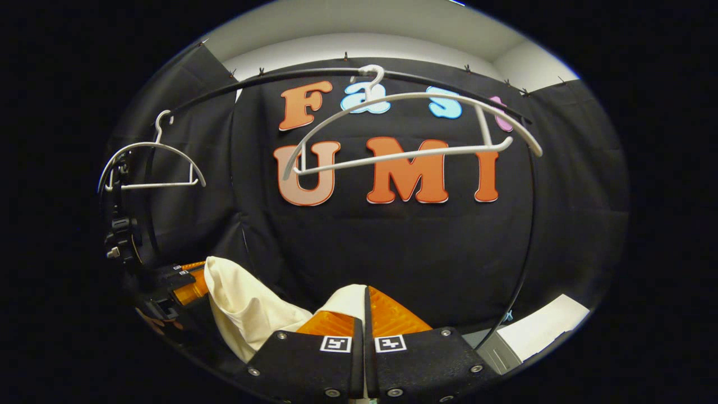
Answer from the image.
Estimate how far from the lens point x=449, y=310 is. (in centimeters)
81.5cm
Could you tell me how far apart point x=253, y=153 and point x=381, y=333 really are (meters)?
0.943m
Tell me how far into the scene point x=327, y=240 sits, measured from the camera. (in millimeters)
821mm
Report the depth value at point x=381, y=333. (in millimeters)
73mm
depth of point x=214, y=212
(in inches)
26.7in
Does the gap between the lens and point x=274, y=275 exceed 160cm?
nope
